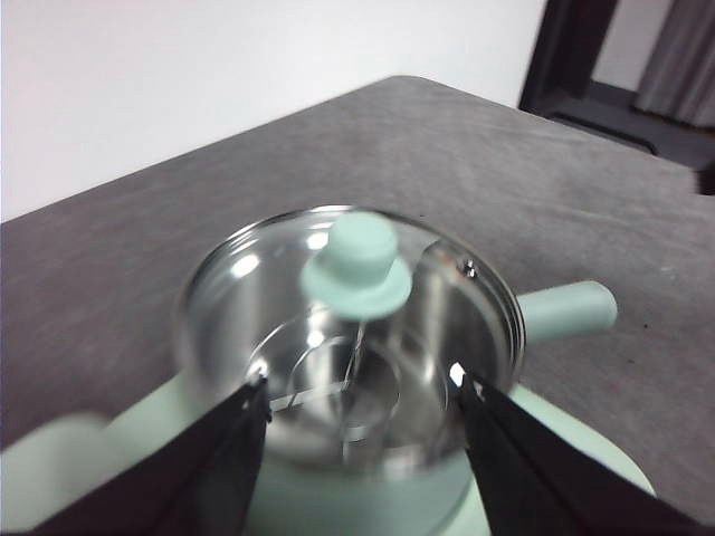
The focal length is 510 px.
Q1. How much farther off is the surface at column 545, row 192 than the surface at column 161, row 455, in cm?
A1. about 54 centimeters

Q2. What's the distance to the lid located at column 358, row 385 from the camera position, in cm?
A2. about 23 centimeters

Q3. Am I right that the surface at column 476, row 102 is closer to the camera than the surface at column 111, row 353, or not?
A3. nope

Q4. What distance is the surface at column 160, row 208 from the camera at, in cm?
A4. about 53 centimeters

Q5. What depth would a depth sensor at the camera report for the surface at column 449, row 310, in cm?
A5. about 25 centimeters

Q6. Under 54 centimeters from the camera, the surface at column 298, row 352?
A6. yep

